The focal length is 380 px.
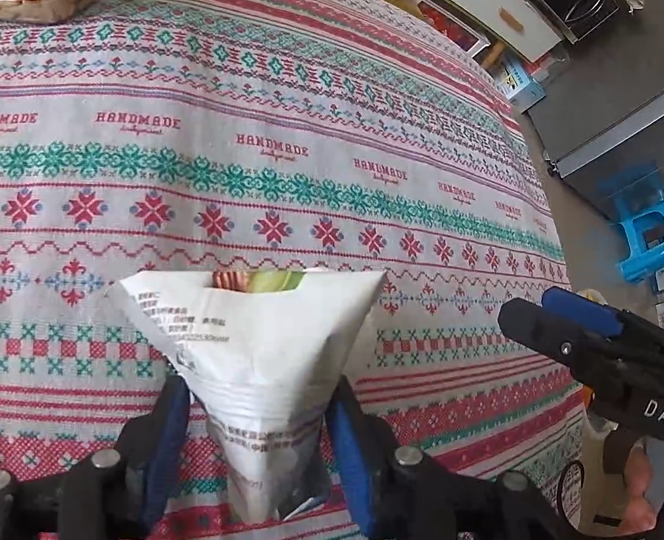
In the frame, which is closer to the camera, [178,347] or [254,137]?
[178,347]

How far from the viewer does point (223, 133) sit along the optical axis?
0.173m

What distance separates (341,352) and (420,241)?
5.41 inches

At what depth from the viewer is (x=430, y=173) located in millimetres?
249

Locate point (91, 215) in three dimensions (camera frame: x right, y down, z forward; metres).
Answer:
(-0.093, -0.023, 0.125)

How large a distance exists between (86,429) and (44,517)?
2.23 inches

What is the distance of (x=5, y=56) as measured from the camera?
118 mm

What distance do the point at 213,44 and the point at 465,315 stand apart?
0.225m

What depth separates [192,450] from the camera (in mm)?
121

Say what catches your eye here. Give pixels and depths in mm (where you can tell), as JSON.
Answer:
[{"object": "patterned tablecloth", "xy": [91, 202], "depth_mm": 126}, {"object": "white snack bag", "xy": [255, 336], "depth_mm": 92}, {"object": "blue stool", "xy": [648, 238]}]

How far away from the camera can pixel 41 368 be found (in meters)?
0.098

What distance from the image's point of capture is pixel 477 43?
1070mm

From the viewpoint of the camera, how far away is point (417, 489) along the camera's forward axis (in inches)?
2.70

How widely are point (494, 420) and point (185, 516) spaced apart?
0.623 feet

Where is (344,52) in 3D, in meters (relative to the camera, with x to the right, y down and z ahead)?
(0.017, -0.165, 0.252)

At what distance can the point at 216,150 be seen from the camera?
16.8cm

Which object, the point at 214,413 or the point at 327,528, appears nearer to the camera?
the point at 214,413

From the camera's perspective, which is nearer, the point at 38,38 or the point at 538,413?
the point at 38,38
